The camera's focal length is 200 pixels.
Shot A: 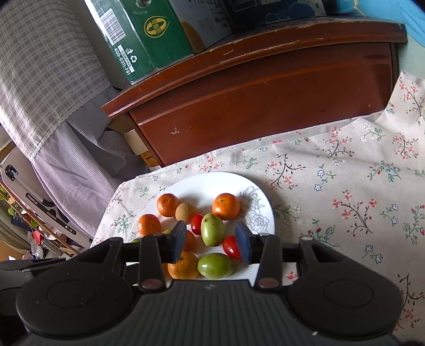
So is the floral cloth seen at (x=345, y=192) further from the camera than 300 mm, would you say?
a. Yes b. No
b.

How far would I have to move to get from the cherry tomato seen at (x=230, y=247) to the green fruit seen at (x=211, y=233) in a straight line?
30 mm

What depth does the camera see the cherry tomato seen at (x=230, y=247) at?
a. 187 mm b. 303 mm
a.

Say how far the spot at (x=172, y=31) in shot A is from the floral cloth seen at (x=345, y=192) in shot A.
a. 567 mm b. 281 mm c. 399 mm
b.

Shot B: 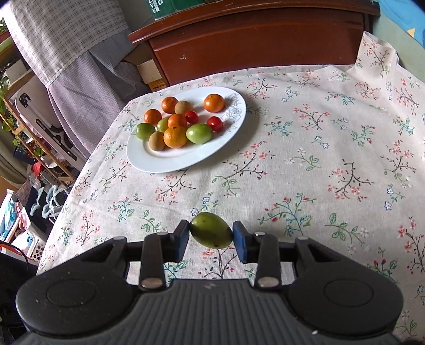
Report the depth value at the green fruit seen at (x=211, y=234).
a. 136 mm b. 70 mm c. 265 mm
a.

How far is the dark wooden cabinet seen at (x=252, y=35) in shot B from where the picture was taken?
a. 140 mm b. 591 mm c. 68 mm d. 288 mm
d.

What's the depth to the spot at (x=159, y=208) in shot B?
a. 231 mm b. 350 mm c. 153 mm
a.

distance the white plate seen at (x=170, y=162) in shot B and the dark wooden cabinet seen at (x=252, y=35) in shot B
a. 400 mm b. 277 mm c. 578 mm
b.

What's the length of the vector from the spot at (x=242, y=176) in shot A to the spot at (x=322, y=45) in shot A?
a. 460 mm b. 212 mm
b.

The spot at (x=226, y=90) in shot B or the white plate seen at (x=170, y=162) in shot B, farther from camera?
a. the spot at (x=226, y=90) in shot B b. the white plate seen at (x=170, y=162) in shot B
a.

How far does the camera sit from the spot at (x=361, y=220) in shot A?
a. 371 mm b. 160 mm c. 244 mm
b.

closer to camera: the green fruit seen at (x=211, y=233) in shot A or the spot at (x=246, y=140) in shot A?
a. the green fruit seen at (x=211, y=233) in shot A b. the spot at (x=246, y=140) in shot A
a.

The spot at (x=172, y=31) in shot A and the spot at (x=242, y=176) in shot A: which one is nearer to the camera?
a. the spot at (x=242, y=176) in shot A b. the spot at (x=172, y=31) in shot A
b.

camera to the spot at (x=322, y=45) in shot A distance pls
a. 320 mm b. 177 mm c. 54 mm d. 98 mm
b.

